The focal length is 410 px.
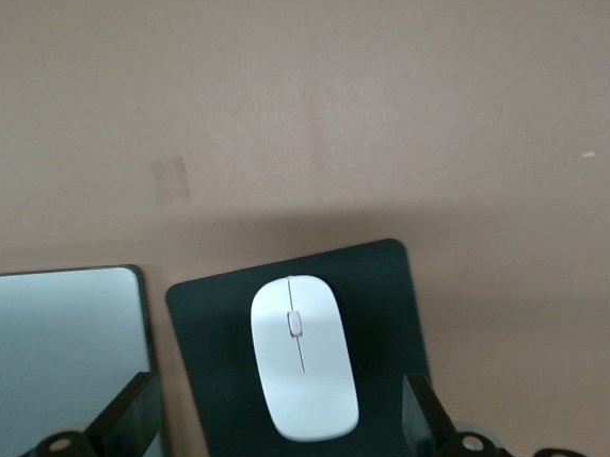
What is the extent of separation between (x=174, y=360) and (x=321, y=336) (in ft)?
0.351

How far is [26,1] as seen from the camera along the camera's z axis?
26.0cm

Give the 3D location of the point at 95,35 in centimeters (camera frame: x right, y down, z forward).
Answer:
(-13.3, -12.3, 26.1)

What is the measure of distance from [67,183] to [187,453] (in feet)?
0.683

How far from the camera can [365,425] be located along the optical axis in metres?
0.288

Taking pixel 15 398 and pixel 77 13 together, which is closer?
pixel 77 13

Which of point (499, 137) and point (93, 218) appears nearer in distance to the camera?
point (499, 137)

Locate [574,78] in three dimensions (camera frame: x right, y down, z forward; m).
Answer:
(0.166, -0.092, 0.250)

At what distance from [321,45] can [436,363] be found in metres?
0.223

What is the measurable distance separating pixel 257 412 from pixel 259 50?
24.4cm

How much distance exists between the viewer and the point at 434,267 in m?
0.271

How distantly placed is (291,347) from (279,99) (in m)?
0.159

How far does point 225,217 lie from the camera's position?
0.274m

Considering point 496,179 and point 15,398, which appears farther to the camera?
point 15,398

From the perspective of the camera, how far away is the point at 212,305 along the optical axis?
281 millimetres

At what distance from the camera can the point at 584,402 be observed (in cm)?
27.9

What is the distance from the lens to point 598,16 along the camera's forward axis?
0.802ft

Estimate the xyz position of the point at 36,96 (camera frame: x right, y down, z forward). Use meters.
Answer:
(-0.175, -0.086, 0.268)

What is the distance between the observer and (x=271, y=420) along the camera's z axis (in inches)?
11.46

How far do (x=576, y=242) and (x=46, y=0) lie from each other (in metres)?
0.372

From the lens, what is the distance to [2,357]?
0.932 feet
